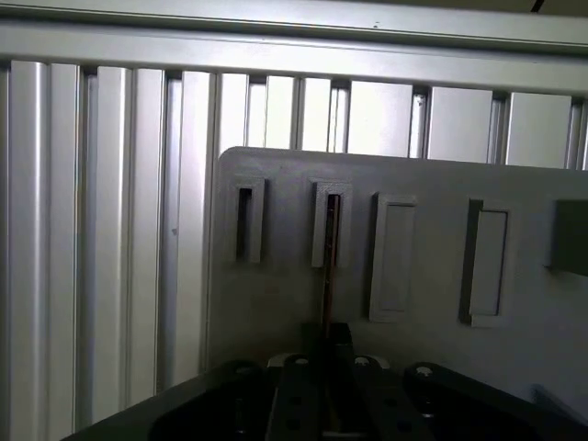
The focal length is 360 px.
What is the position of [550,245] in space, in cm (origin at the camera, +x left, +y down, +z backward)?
(-11.9, 1.0, -16.7)

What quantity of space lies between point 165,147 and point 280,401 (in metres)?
0.130

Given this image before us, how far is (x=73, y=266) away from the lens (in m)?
0.175

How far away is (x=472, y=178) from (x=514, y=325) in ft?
0.244

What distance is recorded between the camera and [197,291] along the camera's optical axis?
177mm

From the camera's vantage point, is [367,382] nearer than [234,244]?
Yes

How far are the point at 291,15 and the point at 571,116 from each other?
0.482 feet

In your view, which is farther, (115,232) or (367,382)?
(115,232)

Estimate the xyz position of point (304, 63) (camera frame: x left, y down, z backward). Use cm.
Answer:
(-0.5, -7.6, -17.0)

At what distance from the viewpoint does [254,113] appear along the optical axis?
17.3cm

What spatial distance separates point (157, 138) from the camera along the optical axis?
0.565 feet

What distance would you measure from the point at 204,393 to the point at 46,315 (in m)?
0.128

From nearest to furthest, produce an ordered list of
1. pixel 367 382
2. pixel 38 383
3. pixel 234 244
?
1. pixel 367 382
2. pixel 234 244
3. pixel 38 383

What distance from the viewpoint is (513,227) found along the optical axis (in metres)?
0.166

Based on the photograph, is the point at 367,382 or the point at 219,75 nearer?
the point at 367,382

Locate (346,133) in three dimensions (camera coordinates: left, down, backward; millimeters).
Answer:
(-25, -44, -174)

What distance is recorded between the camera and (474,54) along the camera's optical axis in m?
0.178

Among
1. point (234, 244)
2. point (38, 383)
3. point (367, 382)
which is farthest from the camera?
point (38, 383)

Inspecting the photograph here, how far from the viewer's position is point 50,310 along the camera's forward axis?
176 mm

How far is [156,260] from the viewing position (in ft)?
0.577

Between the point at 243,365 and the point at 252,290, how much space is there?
0.190ft

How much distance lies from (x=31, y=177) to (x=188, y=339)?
0.108 meters

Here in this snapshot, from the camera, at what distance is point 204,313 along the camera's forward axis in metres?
0.177
